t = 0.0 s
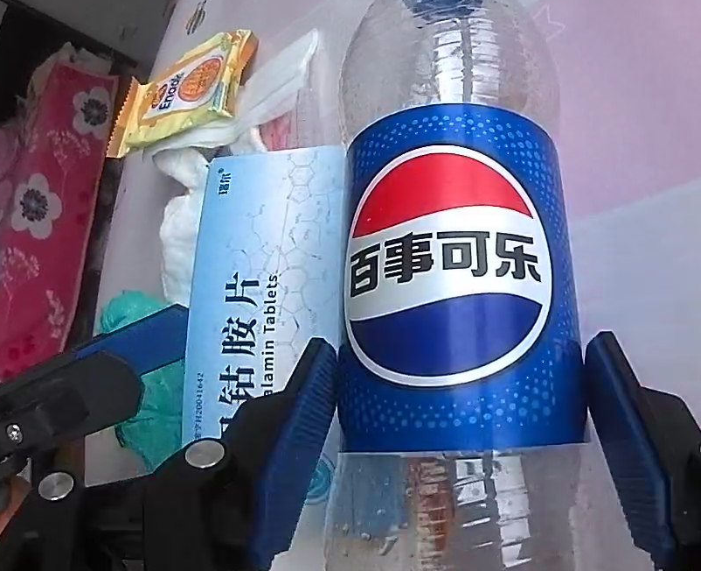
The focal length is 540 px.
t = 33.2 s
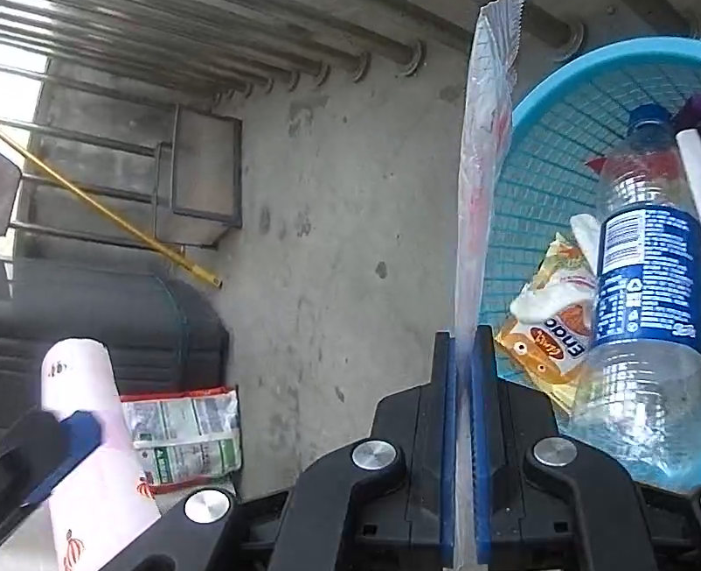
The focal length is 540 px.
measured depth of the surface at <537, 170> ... 13.8 in
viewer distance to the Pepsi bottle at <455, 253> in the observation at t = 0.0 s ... 4.2 in
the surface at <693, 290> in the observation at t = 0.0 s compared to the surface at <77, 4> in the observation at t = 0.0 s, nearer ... the surface at <693, 290> in the observation at t = 0.0 s
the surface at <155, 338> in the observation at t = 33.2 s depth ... 49.3 in
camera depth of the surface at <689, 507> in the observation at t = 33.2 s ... 2.4 in
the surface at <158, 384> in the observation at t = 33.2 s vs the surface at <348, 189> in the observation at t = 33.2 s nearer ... the surface at <348, 189> in the observation at t = 33.2 s
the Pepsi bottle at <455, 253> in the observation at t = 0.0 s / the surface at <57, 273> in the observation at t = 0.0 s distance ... 84.3 in
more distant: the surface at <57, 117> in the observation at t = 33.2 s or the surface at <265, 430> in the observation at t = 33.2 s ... the surface at <57, 117> in the observation at t = 33.2 s
